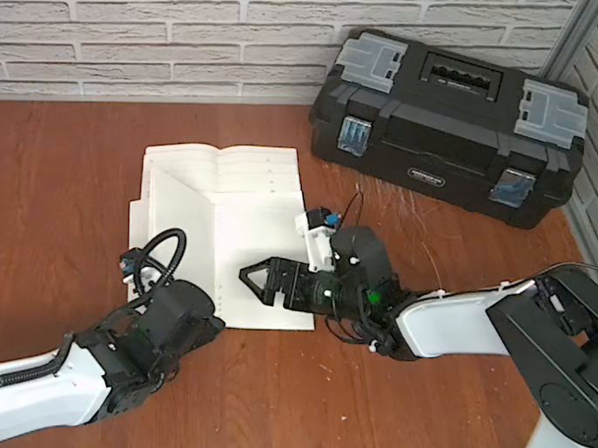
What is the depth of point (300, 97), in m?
1.257
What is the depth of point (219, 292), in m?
0.959
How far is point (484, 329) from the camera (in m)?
0.579
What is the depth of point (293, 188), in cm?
108.5
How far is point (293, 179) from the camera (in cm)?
110.5
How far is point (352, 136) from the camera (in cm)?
103.4
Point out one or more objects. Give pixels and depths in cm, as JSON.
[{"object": "black grey toolbox", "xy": [496, 143], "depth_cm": 94.6}]
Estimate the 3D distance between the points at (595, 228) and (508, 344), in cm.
70.9
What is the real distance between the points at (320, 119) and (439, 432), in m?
0.495
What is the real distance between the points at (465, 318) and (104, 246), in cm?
58.9
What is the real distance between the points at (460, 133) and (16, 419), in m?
0.745
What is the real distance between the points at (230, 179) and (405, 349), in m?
0.467
